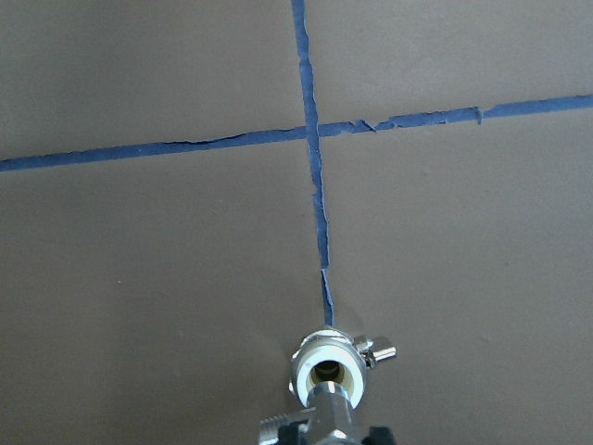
the spot at (89, 123) depth from viewpoint (m) ... 0.34
the spot at (435, 376) depth from viewpoint (m) ... 0.30
the pipe at (326, 412) depth from viewpoint (m) ... 0.18
the spot at (8, 393) depth from viewpoint (m) ... 0.32
the spot at (372, 16) depth from viewpoint (m) ... 0.34
the spot at (127, 253) depth from viewpoint (m) ... 0.33
the spot at (274, 395) range from camera (m) ... 0.31
